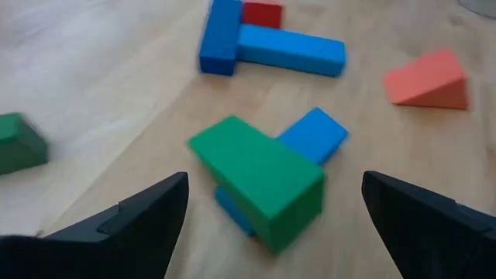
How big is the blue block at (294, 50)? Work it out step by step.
Actual span ≈ 7.4 cm
Endpoints: (238, 41), (345, 59)
Apparent span = √((345 − 238)² + (59 − 41)²) = 109 px
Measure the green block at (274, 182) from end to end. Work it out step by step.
Actual span ≈ 6.3 cm
Endpoints: (226, 118), (307, 225)
Apparent span = √((307 − 226)² + (225 − 118)²) = 134 px
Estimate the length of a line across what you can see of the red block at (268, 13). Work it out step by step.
Actual span ≈ 2.9 cm
Endpoints: (243, 11), (282, 15)
Apparent span = √((282 − 243)² + (15 − 11)²) = 39 px
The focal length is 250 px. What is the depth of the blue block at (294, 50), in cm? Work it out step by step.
Distance from the camera = focal length × actual span / apparent span = 250 × 7.4 / 109 = 17.0 cm
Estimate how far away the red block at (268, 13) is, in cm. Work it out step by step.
Distance from the camera = focal length × actual span / apparent span = 250 × 2.9 / 39 = 18.6 cm
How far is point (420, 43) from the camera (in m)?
0.219
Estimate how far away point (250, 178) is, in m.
0.097
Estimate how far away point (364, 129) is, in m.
0.158
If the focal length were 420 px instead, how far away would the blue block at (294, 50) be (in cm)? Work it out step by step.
Distance from the camera = focal length × actual span / apparent span = 420 × 7.4 / 109 = 28.5 cm
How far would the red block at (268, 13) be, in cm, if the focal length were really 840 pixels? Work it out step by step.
Distance from the camera = focal length × actual span / apparent span = 840 × 2.9 / 39 = 62.5 cm
